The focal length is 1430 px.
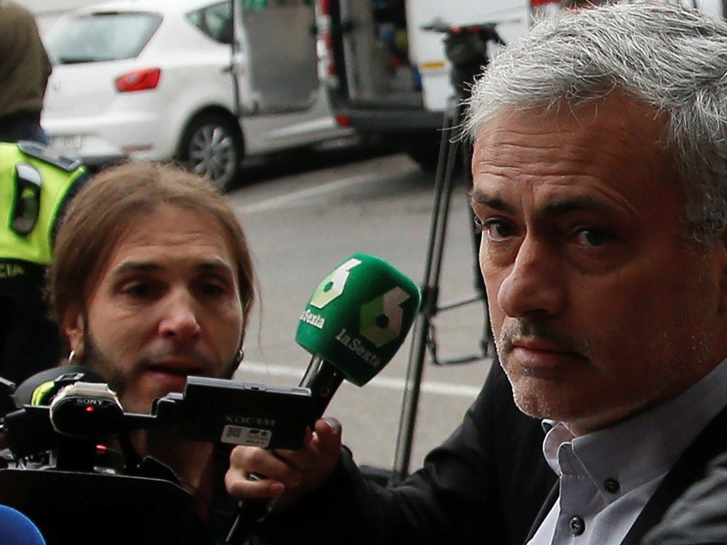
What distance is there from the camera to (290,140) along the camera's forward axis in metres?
11.7

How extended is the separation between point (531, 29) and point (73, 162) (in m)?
1.76

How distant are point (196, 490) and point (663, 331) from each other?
94 centimetres

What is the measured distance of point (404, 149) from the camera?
10.9m

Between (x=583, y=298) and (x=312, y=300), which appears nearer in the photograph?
(x=583, y=298)

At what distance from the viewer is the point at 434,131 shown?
978 cm

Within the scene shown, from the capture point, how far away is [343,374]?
201cm

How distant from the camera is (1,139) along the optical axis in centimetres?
653

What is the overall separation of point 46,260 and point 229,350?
2.97 feet

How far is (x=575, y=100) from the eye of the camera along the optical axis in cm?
166

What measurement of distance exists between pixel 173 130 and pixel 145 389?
877 cm

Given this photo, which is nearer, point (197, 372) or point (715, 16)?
point (715, 16)

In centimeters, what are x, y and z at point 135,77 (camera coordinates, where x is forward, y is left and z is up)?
(1067, 171, 146)

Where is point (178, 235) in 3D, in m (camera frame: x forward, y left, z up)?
(2.46, 0.32, 0.06)

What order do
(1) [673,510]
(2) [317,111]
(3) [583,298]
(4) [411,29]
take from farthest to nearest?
(2) [317,111] → (4) [411,29] → (3) [583,298] → (1) [673,510]

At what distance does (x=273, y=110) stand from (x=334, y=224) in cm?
98

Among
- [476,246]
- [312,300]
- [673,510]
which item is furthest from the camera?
[476,246]

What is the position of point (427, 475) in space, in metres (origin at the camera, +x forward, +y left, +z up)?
(2.23, -0.10, -0.32)

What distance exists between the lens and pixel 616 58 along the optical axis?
1.66m

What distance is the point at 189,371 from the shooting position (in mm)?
2290

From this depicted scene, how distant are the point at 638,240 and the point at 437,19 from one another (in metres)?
6.84

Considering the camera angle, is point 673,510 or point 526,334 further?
point 526,334

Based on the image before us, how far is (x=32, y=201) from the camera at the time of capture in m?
3.22
